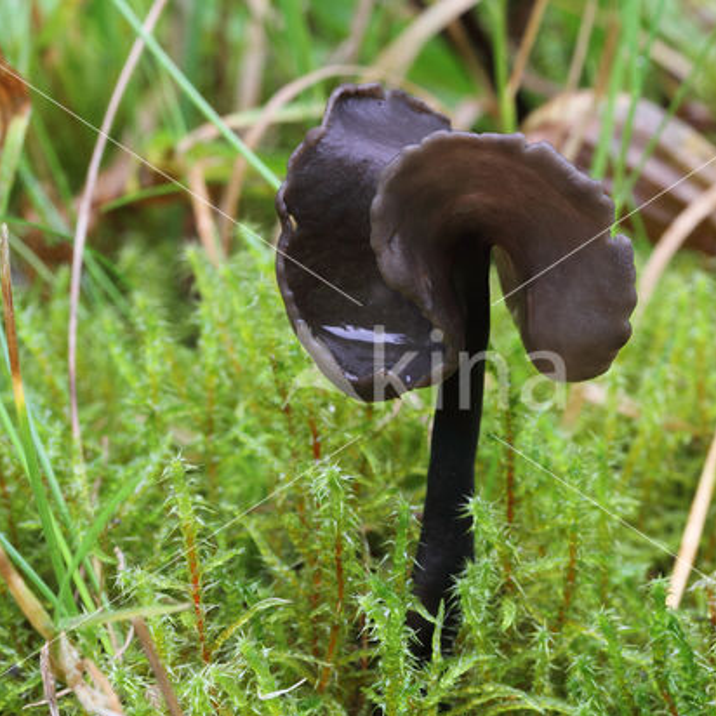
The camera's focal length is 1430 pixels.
The real width of the mushroom is roughly 0.033 m.
